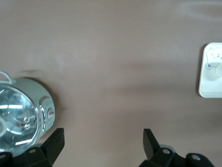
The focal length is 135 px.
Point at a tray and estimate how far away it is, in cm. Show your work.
Location: (210, 83)
Endpoints: (210, 43), (210, 97)
Size in pixels = 97 − 43 = 54 px
Real size ≈ 22.3 cm
Depth = focal length × real size / size in pixels = 135 × 22.3 / 54 = 55.8 cm
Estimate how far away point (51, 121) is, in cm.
49.1
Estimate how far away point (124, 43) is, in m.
0.521
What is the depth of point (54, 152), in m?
0.127
